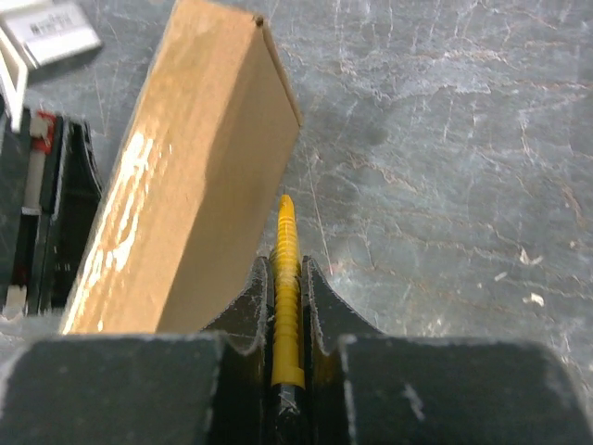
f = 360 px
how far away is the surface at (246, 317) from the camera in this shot 9.1 cm
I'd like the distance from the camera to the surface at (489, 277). 21.8 cm
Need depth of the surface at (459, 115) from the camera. 22.8 cm
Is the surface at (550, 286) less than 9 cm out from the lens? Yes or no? no
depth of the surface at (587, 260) 20.6 cm
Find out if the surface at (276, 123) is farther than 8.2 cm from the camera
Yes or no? yes
